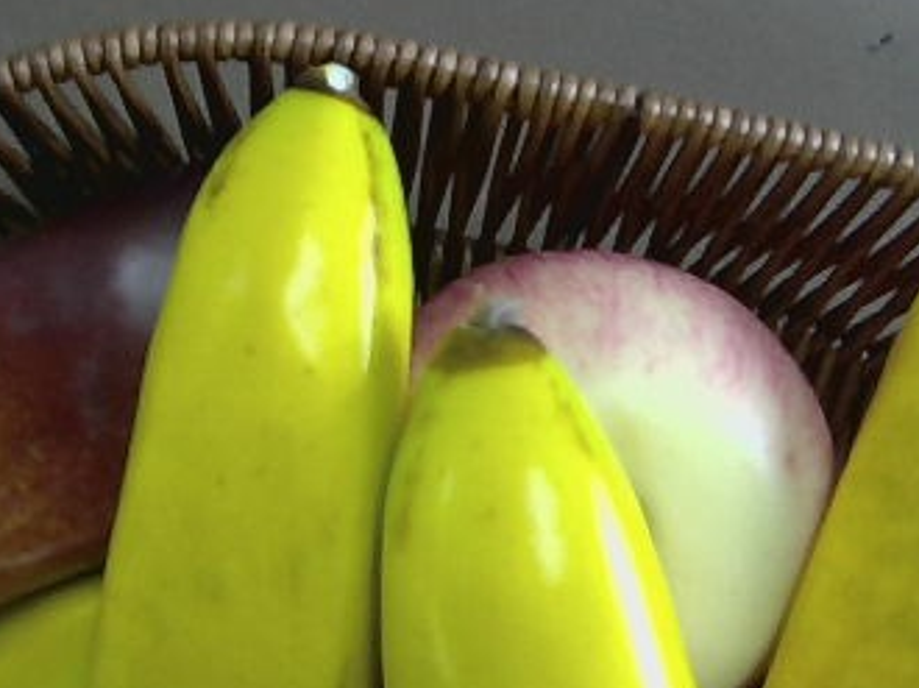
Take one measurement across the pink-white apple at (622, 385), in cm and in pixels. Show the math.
Actual size ≈ 6.4 cm
Edges: (513, 257), (792, 583)
Apparent size = sqrt((792 - 513)^2 + (583 - 257)^2) = 429 px
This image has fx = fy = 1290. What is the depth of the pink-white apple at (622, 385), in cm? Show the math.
Distance from the camera = focal length * actual size / apparent size = 1290 * 6.4 / 429 = 19.2 cm
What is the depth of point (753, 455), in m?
0.188
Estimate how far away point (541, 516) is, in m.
0.142
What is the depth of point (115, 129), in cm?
22.7
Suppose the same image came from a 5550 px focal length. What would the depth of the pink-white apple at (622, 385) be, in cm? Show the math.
Distance from the camera = focal length * actual size / apparent size = 5550 * 6.4 / 429 = 82.8 cm
